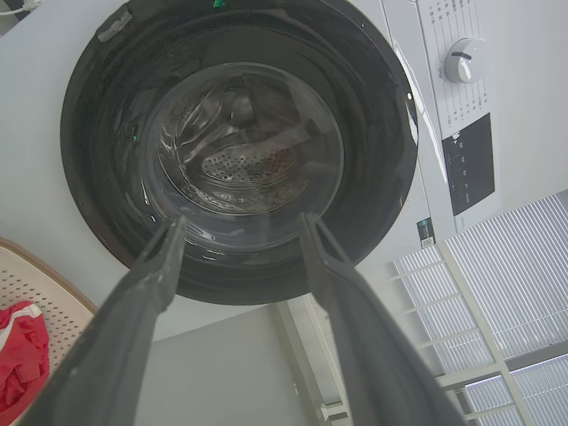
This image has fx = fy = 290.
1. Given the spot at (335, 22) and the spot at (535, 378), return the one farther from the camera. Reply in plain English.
Between the spot at (335, 22) and the spot at (535, 378), the one lying at greater depth is the spot at (535, 378).
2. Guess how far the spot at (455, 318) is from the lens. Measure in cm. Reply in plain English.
Measured from the camera, the spot at (455, 318) is 182.8 centimeters away.
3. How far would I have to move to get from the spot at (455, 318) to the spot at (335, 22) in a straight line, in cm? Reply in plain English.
The distance of the spot at (455, 318) from the spot at (335, 22) is about 196.1 centimeters.
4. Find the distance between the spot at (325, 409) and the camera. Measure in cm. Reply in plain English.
The camera depth at the spot at (325, 409) is 184.2 centimeters.
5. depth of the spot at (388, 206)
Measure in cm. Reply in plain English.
The distance from the camera to the spot at (388, 206) is 45.0 centimeters.
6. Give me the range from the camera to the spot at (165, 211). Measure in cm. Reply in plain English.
Judging by eye, the spot at (165, 211) is 47.0 centimeters from the camera.
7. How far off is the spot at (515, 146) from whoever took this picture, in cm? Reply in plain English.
The photo places the spot at (515, 146) at a depth of 51.7 centimeters.
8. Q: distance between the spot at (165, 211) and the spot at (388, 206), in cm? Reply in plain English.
The real-world distance between the spot at (165, 211) and the spot at (388, 206) is approximately 35.2 centimeters.
